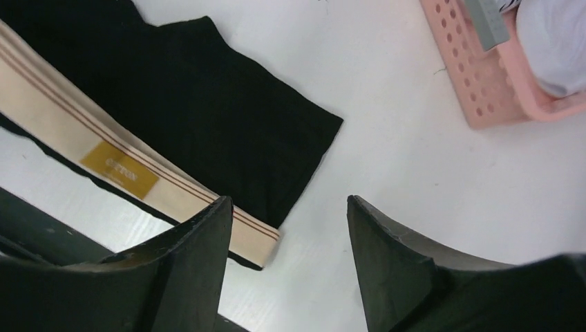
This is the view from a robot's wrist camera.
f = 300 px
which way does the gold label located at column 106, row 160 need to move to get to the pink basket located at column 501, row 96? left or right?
Right
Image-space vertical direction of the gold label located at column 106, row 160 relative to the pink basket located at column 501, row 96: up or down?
Down
